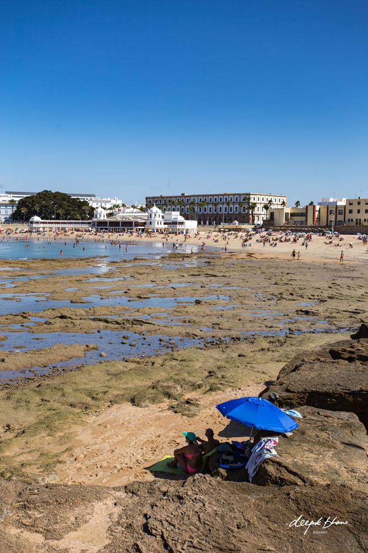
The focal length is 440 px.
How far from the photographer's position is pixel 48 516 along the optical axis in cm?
589

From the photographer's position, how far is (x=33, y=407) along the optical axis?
11.1m

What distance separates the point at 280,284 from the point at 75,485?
28029 millimetres

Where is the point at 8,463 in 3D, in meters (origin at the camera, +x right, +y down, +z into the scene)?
(-3.35, 3.55, 8.45)

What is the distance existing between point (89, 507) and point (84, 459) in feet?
8.80

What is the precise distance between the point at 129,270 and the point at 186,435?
1436 inches

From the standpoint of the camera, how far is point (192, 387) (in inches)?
489

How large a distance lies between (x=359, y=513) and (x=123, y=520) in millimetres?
3036

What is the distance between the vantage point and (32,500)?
20.5 ft

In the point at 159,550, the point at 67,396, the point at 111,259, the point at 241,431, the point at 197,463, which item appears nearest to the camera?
the point at 159,550

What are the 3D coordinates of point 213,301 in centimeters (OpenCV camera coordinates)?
(173, 147, 2631)

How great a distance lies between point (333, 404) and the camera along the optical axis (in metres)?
9.11

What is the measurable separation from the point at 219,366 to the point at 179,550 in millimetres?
9347

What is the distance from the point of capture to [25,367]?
1468 centimetres

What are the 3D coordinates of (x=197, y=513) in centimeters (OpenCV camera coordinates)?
(18, 302, 566)

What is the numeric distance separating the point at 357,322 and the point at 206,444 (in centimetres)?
1504

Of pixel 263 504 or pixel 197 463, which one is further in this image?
pixel 197 463

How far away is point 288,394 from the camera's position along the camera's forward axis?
31.3 ft

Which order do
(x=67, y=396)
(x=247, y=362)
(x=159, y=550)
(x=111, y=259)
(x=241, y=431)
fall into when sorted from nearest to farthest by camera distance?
(x=159, y=550) < (x=241, y=431) < (x=67, y=396) < (x=247, y=362) < (x=111, y=259)

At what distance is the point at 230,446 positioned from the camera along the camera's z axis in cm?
788

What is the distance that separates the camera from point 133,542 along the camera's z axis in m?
5.32

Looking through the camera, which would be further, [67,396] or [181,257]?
[181,257]

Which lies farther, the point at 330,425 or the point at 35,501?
the point at 330,425
